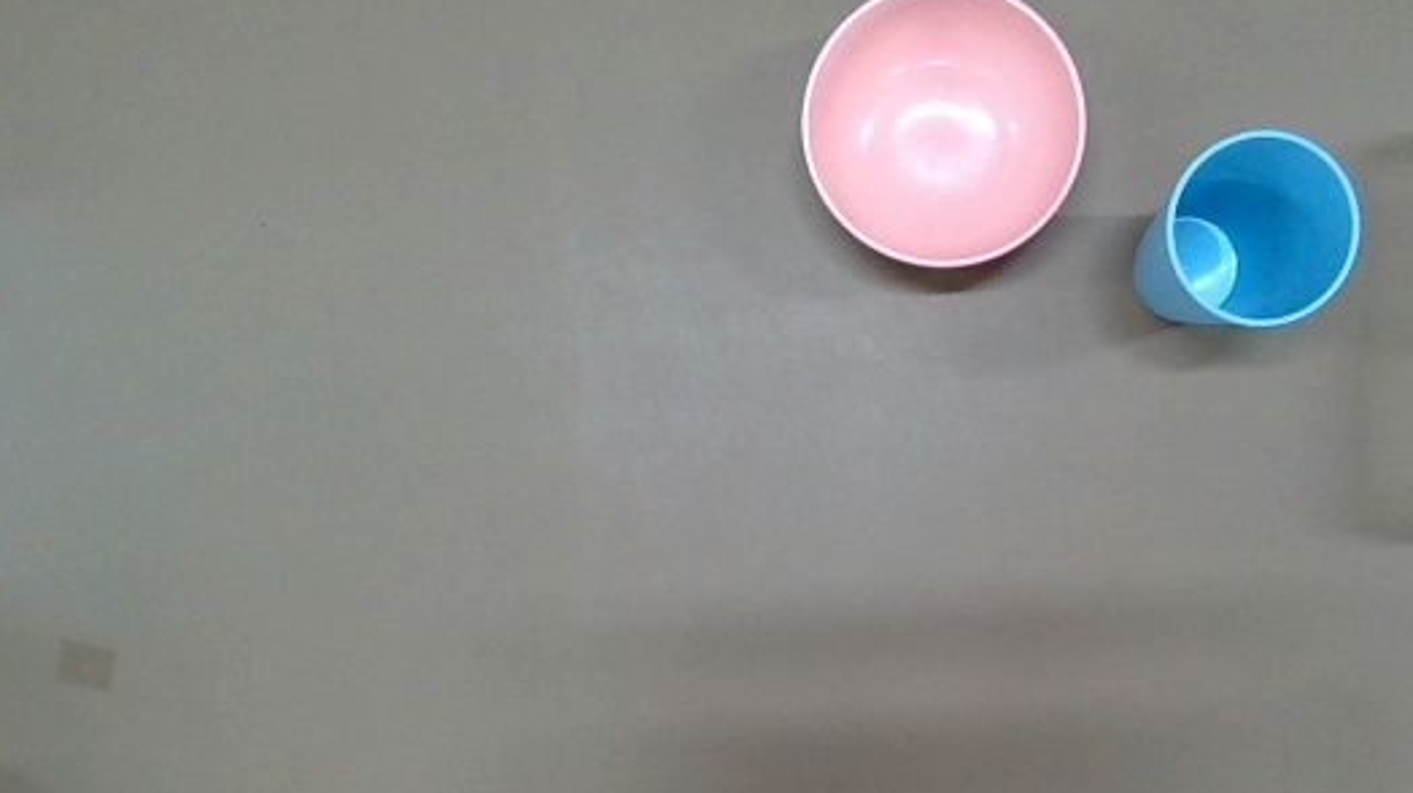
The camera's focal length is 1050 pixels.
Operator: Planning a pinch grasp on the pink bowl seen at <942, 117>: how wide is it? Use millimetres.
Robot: About 135 millimetres across.
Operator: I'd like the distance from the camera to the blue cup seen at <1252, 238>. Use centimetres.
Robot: Roughly 52.3 centimetres from the viewpoint.
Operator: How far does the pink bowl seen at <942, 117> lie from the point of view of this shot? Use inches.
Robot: I'd estimate 21.0 inches.
